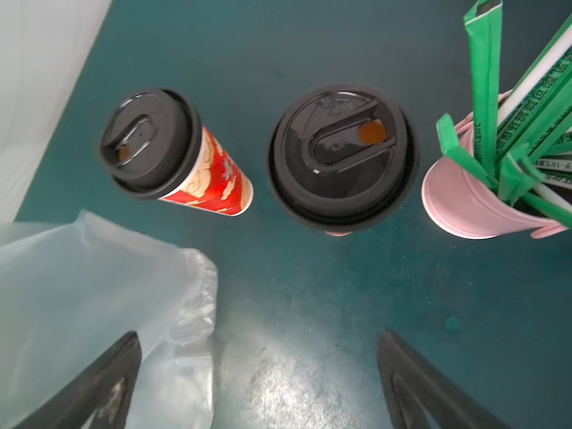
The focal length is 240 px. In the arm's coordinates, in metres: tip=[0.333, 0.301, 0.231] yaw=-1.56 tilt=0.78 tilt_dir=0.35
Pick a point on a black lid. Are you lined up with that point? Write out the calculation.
Black lid: at (341, 179)
Going straight down, the gripper lands at: (309, 302)
Gap right in the image ≈ 0.039 m
Gap up in the image ≈ 0.076 m
Image right, in the arm's axes = (cos(yaw), sin(yaw)) = (cos(-1.56), sin(-1.56)) = (0.011, -1.000)
Image up, in the arm's axes = (-sin(yaw), cos(yaw)) = (1.000, 0.011)
Move = gap right × image right + gap up × image up = 0.039 × (0.011, -1.000) + 0.076 × (1.000, 0.011) = (0.076, -0.038) m
Goal = tip + move = (0.333, 0.301) + (0.076, -0.038) = (0.409, 0.263) m
Length of the move = √(0.076² + (-0.038)²) = 0.085 m
Lined up (within 0.02 m)? 0.085 ≥ 0.02, so no
